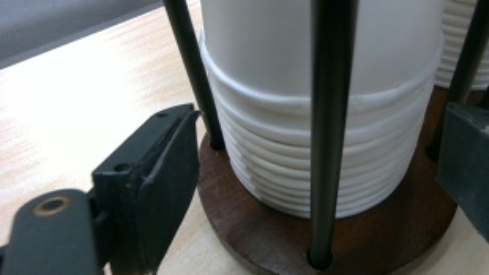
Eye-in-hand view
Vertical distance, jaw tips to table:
0.04 metres
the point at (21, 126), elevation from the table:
0.00 metres
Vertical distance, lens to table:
0.12 metres
